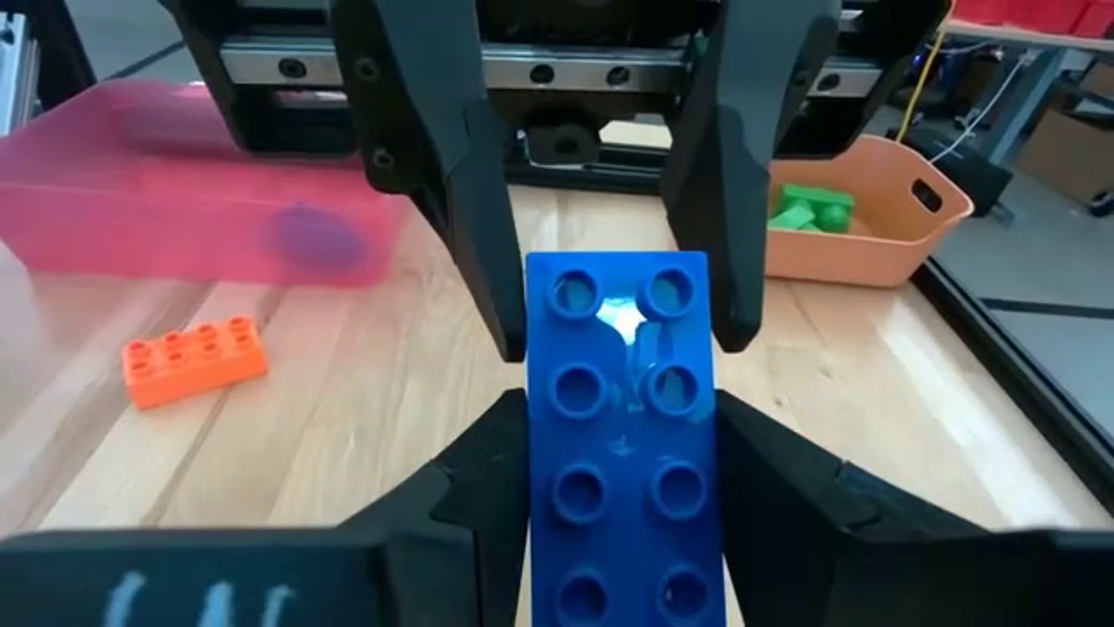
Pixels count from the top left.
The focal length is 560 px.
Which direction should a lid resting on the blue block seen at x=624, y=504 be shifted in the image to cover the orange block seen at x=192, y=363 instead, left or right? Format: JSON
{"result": "left"}
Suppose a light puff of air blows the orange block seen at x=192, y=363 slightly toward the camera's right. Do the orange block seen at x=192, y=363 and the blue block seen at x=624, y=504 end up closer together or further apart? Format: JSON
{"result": "closer together"}
